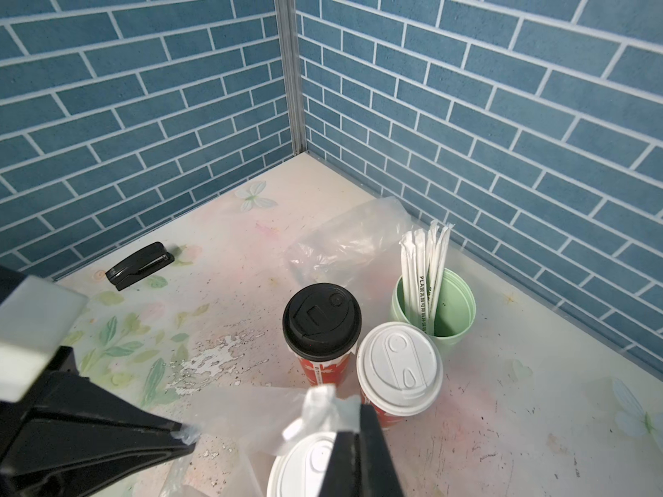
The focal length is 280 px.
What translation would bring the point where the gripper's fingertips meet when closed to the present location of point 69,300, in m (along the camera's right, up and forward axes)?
(-0.114, 0.034, 0.028)

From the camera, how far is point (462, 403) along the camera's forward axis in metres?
0.418

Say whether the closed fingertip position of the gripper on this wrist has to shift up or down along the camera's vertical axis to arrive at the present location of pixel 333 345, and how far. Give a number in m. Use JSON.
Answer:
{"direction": "down", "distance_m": 0.044}

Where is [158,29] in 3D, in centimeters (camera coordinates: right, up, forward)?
(-30.1, 35.8, 52.7)

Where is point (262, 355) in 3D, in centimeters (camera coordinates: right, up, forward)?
(-11.2, -16.6, 46.8)

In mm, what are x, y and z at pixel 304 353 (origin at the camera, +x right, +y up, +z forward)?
(-27, -104, 295)

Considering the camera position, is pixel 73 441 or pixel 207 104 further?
pixel 207 104

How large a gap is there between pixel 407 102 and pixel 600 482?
0.656 meters

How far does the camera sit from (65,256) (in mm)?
606

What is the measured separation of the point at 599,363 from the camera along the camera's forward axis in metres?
0.450

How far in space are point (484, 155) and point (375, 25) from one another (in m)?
0.305

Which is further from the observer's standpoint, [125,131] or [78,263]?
[78,263]

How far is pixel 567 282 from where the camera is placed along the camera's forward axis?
498 mm

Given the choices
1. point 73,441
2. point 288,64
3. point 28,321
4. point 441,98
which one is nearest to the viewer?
point 28,321

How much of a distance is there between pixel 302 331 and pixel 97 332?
16.48 inches

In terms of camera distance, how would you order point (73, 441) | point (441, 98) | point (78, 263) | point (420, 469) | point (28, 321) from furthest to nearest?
point (78, 263) → point (441, 98) → point (420, 469) → point (73, 441) → point (28, 321)

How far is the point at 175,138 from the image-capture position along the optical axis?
2.099 feet

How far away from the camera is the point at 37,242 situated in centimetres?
56.2

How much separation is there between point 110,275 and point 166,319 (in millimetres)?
131

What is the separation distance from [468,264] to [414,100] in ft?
1.100

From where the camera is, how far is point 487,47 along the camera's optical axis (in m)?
0.418

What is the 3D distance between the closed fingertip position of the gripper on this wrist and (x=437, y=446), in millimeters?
387

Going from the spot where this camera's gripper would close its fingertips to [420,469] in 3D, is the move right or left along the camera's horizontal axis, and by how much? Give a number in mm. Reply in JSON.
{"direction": "right", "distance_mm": 115}

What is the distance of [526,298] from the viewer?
20.85 inches

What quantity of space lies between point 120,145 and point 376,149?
53.0 cm

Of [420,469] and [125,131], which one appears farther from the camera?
[125,131]

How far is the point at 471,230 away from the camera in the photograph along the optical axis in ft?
1.971
